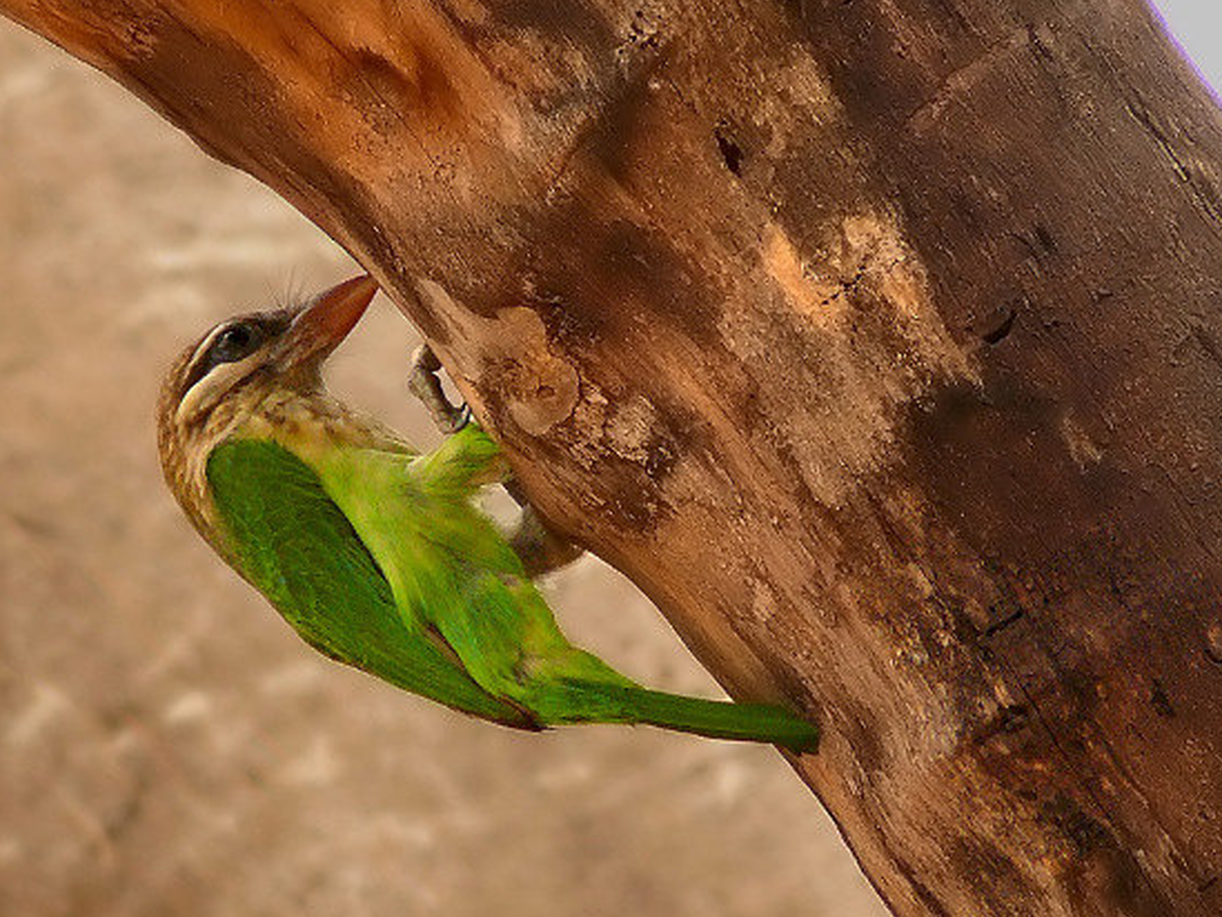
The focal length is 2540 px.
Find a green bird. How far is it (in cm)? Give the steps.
Location: (390, 535)
Endpoints: (172, 366), (813, 748)
Size in the image = sqrt((813 - 172)**2 + (748 - 366)**2) = 746 px
True size ~ 15.0 cm
Distance = focal length * true size / size in the image = 2540 * 15.0 / 746 = 51.1 cm
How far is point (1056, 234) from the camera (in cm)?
41.4
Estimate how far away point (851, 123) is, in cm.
41.6
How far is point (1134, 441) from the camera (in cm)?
40.9
